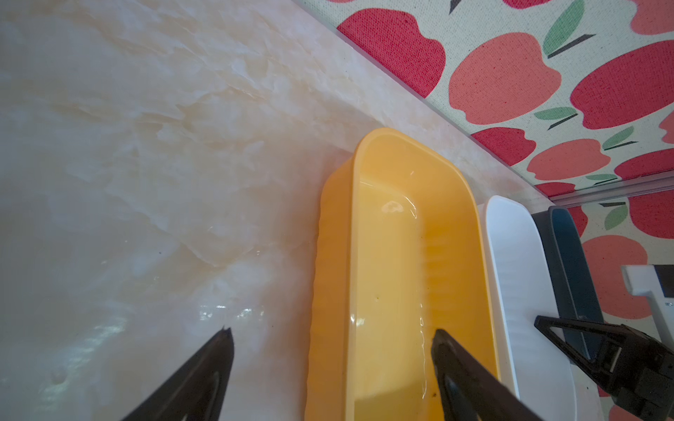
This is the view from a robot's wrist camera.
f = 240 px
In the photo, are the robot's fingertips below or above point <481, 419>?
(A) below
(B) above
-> B
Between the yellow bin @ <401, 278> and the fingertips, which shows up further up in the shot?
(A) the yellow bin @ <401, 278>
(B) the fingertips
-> A
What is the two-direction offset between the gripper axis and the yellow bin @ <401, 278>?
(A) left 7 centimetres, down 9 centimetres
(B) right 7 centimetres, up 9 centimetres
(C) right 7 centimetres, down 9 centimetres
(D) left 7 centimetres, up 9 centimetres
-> C
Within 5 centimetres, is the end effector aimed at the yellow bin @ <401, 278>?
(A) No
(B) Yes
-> A
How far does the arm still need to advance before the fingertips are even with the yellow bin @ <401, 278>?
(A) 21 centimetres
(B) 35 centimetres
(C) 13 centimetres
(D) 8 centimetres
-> C
